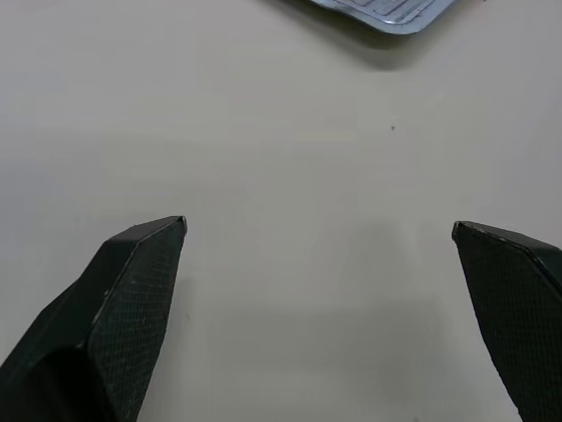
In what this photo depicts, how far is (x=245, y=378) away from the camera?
0.318 feet

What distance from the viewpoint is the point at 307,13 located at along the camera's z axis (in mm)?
193

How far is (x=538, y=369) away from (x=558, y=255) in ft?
0.068

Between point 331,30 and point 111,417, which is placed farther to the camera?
point 331,30

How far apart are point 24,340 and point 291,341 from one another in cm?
6.3

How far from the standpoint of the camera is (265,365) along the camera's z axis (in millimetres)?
100

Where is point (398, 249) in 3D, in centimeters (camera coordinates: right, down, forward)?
(3.5, 1.2, 11.8)

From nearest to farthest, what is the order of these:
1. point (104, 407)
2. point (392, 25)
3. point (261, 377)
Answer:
point (104, 407), point (261, 377), point (392, 25)

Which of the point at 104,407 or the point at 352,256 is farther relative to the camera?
the point at 352,256

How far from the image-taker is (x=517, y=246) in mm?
75

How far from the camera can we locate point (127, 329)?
6.8 centimetres

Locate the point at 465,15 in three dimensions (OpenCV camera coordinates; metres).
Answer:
(0.094, -0.100, 0.198)

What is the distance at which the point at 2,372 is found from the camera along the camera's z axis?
0.183 ft

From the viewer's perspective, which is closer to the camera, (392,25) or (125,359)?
(125,359)

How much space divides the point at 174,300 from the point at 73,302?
0.144 feet

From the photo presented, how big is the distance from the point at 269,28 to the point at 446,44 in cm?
8.4

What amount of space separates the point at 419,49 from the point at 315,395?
0.518 feet

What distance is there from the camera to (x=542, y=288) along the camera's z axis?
6.7 cm

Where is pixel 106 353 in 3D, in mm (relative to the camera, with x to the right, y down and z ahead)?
(-27, 22, 61)

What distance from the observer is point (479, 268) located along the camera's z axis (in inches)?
3.48

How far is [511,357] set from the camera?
73 mm

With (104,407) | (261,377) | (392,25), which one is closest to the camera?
(104,407)

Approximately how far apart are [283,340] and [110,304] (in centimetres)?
5.3
